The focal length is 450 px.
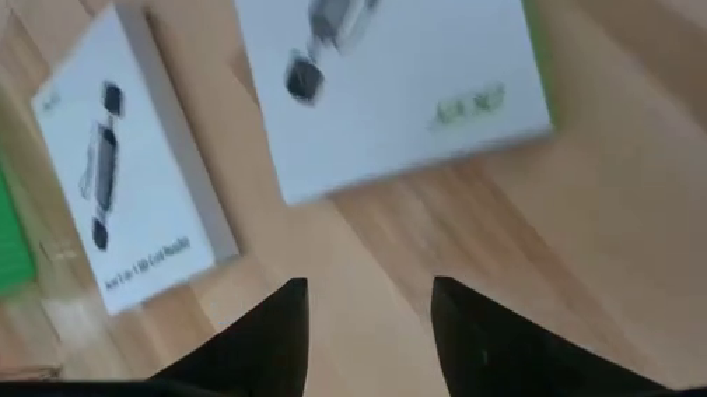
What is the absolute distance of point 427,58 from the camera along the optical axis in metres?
0.123

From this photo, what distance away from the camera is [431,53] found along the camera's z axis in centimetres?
12.2

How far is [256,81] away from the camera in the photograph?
0.494ft

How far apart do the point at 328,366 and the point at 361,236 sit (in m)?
0.054

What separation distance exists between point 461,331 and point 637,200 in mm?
63

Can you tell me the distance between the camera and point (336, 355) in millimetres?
167

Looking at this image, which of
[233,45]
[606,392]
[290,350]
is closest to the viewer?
[606,392]

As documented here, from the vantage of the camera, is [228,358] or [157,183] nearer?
[228,358]

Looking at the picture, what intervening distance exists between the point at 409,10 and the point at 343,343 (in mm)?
112

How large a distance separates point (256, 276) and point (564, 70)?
0.129 m

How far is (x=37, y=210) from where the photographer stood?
0.867 ft

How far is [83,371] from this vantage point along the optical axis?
0.858ft

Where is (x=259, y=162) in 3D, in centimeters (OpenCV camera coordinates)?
(-3.6, -1.4, 17.4)

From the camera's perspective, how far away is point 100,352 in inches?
9.79

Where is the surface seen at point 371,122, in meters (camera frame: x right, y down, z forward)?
(0.005, -0.022, 0.132)

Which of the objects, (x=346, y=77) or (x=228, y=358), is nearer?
(x=228, y=358)

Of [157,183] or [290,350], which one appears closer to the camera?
[290,350]

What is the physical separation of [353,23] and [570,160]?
0.070 m

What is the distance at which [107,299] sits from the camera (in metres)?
0.209

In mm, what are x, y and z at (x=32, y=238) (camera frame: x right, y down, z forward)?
(-200, 25, 271)

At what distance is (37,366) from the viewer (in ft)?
0.955

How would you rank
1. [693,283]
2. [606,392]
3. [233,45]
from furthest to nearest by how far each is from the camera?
[233,45], [693,283], [606,392]

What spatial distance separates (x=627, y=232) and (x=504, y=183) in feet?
0.107
